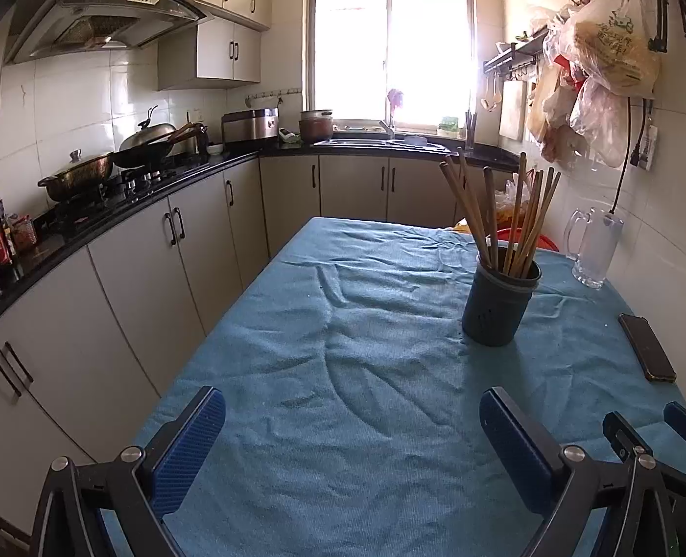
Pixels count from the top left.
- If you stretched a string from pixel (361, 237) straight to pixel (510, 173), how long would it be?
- 1.180 m.
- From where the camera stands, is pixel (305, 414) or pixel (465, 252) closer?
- Pixel (305, 414).
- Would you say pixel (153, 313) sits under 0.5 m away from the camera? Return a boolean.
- False
